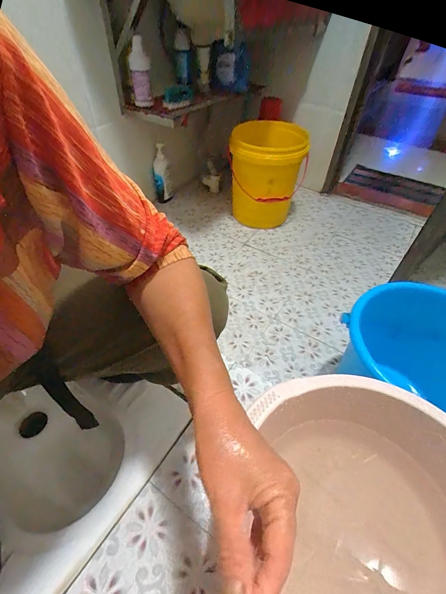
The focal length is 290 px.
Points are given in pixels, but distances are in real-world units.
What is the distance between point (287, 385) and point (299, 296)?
634 millimetres

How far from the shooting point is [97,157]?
21.9 centimetres

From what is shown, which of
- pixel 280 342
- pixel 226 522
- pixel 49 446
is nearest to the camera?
pixel 226 522

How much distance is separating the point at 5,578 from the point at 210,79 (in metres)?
1.584

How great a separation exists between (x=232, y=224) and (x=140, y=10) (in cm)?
78.4

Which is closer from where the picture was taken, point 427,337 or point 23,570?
point 23,570

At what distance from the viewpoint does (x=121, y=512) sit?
50.1cm

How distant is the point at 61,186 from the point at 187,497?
0.545m

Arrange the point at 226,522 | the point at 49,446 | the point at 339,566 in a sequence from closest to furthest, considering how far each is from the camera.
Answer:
the point at 226,522 < the point at 339,566 < the point at 49,446

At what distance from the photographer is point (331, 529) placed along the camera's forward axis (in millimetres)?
474

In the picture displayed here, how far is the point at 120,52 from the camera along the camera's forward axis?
1017 millimetres

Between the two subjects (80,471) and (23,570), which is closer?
(23,570)

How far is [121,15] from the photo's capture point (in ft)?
3.018

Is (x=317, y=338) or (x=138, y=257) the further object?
(x=317, y=338)

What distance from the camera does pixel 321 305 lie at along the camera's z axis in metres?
1.022

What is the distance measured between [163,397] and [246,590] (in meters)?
0.495

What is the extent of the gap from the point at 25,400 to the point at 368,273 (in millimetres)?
1231

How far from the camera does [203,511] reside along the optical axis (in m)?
0.503

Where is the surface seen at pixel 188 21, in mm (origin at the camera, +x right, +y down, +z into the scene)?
(-124, -996, 1035)

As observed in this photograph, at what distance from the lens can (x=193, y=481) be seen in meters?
0.536

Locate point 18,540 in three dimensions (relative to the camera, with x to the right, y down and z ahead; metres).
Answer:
(-0.337, 0.402, 0.472)

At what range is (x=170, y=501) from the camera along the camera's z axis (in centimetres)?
51.1

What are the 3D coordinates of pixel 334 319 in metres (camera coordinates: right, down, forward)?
(0.380, 0.078, 0.980)
